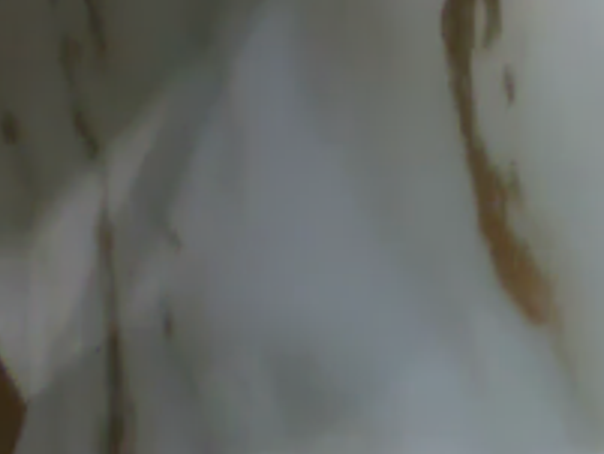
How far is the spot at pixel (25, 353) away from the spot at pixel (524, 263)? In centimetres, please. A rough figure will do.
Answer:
Roughly 18 cm.
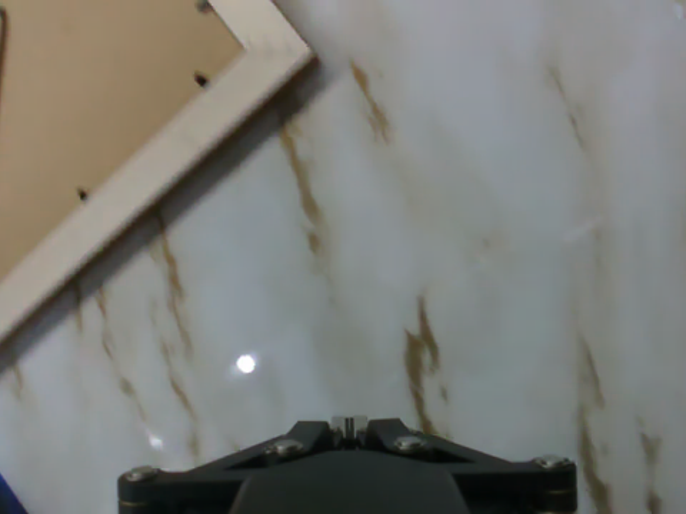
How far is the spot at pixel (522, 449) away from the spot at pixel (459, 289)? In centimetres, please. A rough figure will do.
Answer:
Roughly 7 cm.
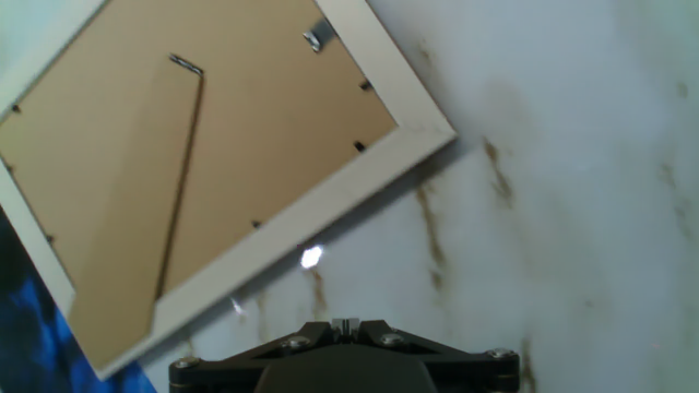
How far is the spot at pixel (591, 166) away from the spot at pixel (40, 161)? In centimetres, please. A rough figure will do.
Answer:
Roughly 42 cm.
